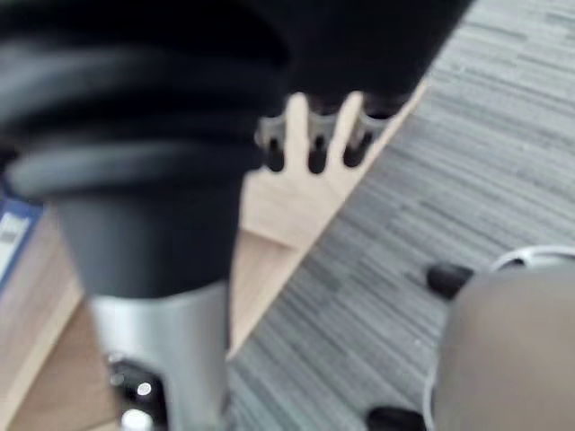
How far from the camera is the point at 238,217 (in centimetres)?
6.5

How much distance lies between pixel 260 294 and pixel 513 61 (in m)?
0.735

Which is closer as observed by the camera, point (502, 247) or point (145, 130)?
point (145, 130)

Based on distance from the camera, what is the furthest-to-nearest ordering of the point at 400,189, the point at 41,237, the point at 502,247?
the point at 400,189, the point at 502,247, the point at 41,237

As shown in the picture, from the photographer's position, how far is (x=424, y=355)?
1.742ft

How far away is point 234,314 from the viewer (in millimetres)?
659

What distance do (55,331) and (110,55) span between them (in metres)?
0.386

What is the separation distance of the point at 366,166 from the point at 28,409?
2.340ft

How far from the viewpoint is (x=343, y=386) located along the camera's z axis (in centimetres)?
58.1

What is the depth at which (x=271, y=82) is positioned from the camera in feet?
0.181

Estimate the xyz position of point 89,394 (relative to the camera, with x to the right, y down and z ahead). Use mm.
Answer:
(-325, 289, 457)

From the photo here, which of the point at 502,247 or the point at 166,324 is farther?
the point at 502,247

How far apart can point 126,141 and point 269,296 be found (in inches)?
25.36

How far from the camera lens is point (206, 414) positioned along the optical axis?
0.067 meters

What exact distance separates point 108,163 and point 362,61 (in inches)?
2.90

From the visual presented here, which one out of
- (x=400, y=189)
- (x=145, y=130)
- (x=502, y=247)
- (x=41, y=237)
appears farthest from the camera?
(x=400, y=189)

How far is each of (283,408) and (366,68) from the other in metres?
0.719

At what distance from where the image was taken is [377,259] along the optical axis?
1.951 feet

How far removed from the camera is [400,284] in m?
0.569

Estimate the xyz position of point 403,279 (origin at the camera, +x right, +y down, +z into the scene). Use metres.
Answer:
(0.259, 0.114, 0.567)

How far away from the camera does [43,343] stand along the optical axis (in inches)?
12.42

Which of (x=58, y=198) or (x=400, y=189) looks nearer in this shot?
(x=58, y=198)

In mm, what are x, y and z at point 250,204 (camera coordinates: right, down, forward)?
(-44, -31, 400)
